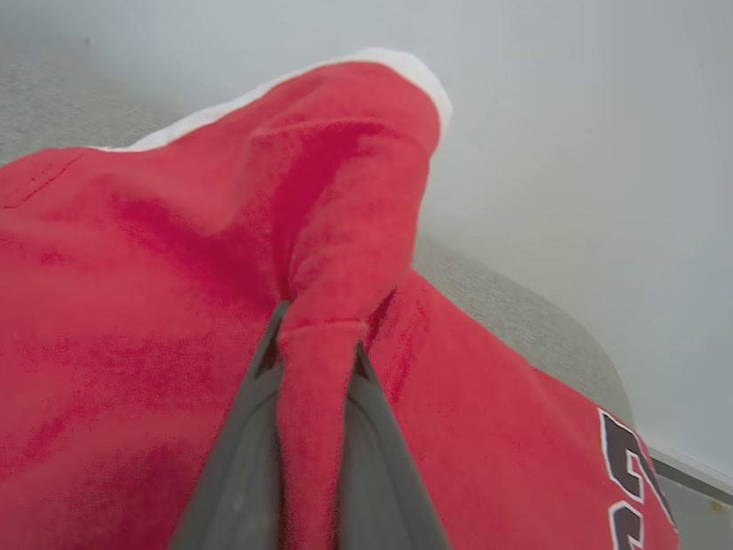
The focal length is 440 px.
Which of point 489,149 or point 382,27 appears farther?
point 489,149

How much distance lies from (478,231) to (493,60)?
189 mm

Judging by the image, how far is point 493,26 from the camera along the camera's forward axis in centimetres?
34.4

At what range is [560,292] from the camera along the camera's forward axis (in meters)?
0.56

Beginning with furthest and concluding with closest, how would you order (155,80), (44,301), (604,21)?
(155,80) → (604,21) → (44,301)

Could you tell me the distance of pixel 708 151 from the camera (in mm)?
401

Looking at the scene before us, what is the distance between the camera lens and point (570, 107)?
1.265 ft

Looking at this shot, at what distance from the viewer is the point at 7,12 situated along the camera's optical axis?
0.37 meters

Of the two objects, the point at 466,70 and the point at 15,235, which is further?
the point at 466,70

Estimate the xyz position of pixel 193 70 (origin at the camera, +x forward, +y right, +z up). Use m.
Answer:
(0.395, -0.163, 0.193)

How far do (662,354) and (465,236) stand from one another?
1.035 feet

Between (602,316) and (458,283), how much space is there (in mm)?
345

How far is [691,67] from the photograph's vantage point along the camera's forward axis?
1.151 feet

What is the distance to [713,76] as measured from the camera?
35.3 cm

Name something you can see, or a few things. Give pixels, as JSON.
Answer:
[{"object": "garment", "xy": [94, 303]}]

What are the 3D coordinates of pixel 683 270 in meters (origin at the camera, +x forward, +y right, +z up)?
(0.500, 0.342, 0.005)

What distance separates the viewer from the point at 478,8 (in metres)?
0.34

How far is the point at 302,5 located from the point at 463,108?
0.16m
